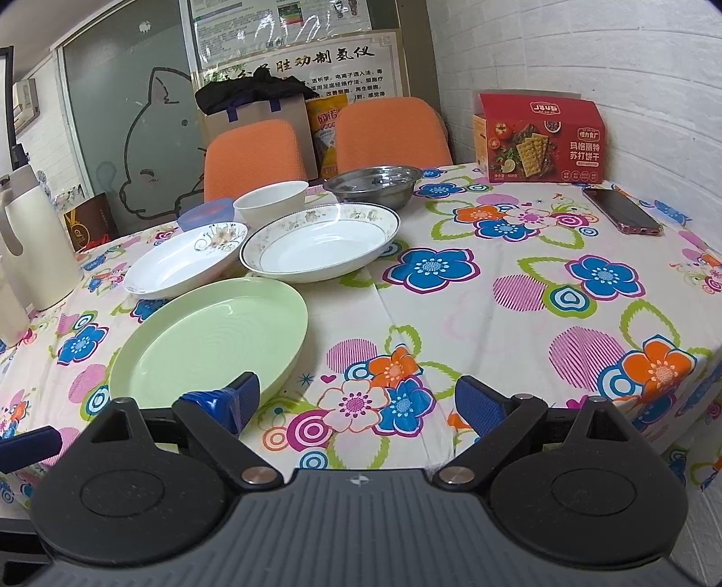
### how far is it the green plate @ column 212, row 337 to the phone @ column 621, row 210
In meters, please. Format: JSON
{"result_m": 0.516}

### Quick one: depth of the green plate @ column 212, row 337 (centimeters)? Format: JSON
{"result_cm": 27.5}

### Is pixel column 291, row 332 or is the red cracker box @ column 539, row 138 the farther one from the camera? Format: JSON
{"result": "red cracker box @ column 539, row 138"}

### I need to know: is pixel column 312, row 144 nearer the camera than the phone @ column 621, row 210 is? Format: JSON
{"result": false}

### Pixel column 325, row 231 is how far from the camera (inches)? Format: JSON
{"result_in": 16.3}

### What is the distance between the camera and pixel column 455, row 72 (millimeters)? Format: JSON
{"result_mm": 1038}

